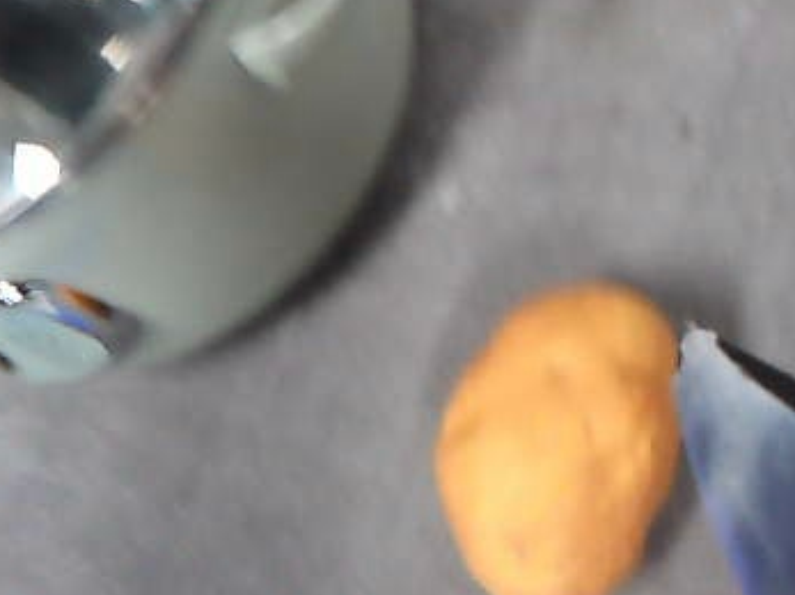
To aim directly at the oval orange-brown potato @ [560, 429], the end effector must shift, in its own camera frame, down.
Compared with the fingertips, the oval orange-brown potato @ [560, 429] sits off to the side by 66 millimeters to the right.
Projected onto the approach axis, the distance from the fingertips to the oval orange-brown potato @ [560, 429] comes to 120 millimeters.
